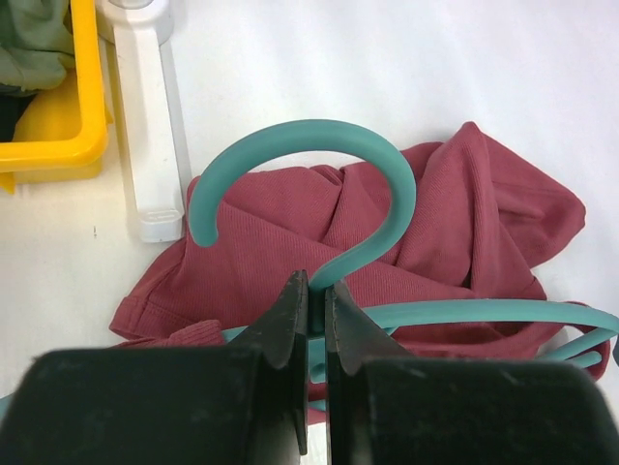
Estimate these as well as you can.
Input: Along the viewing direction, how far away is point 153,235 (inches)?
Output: 9.2 in.
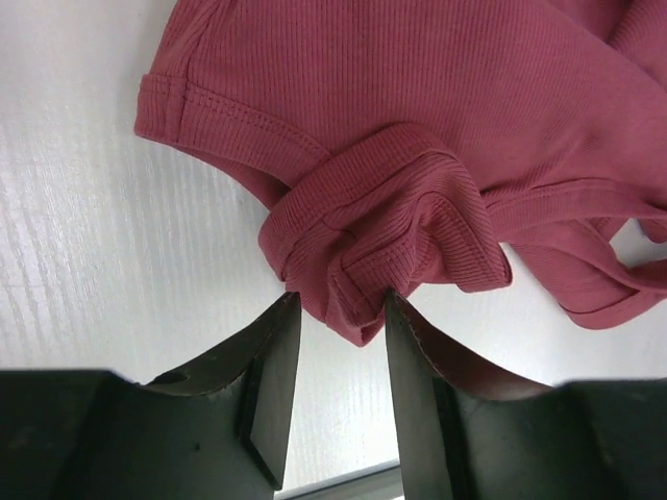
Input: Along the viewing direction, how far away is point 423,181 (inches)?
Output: 5.6 in.
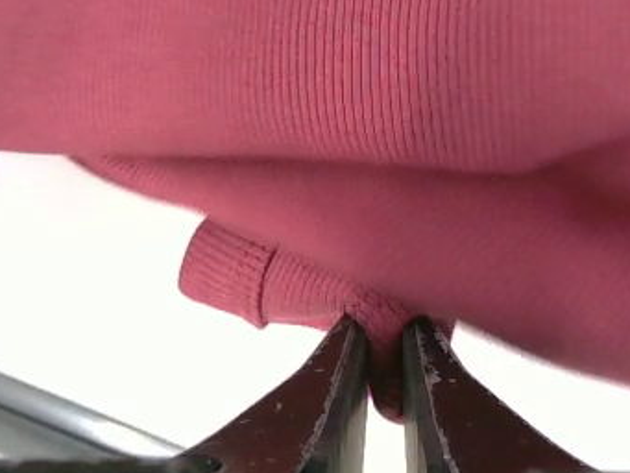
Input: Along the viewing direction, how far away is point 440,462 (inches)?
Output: 3.0 in.
